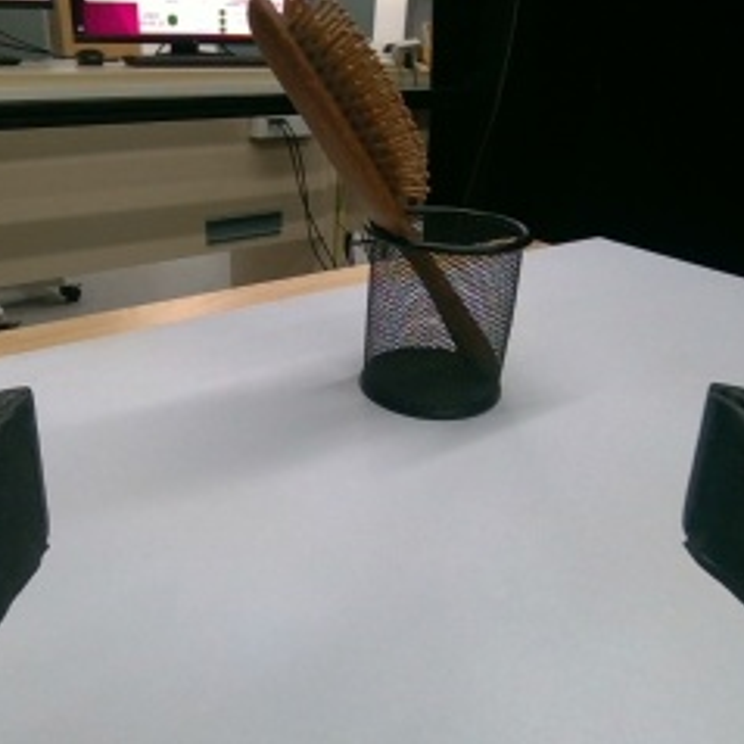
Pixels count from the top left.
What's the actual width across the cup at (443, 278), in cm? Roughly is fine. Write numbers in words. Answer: Eight centimetres.
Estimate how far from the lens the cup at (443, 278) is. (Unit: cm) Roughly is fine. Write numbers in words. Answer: Thirty-four centimetres.
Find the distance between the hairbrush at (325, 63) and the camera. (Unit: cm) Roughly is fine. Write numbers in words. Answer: Thirty centimetres.
